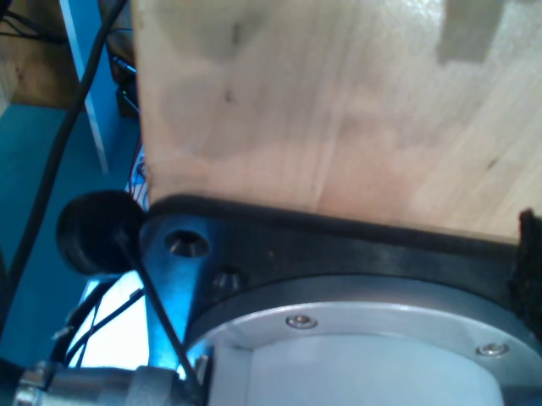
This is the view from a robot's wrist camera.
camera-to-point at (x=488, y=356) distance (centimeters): 14.8
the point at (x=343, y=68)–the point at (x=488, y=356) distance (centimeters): 9.6
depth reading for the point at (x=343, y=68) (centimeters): 10.1
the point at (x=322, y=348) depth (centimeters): 13.8
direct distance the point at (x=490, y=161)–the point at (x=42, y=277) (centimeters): 102.4
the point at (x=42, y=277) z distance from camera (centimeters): 100.4
